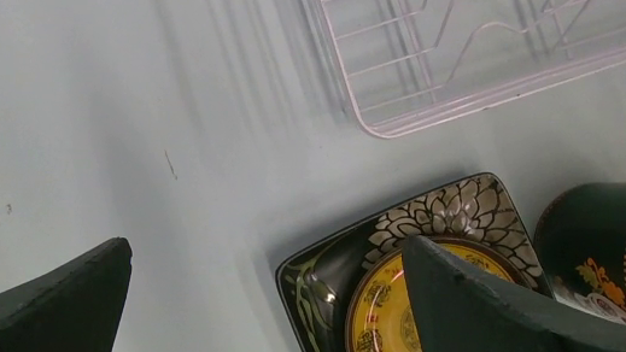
Could you work out how far sideways the hand has to go to line up with the square plate seen at (472, 209)? Tell me briefly.
About 15.9 centimetres right, I think.
how far is the rack seen at (450, 7) in front of gripper along the direction its pointing
Tell me briefly.
27.7 centimetres ahead.
What is the projected distance from the fingertips to the square plate seen at (472, 209) along the approach direction? Tell me briefly.
Approximately 14.1 centimetres.
Is the rack seen at (450, 7) located at the right of the gripper, in this picture? Write 1 for yes and 0 for no.
1
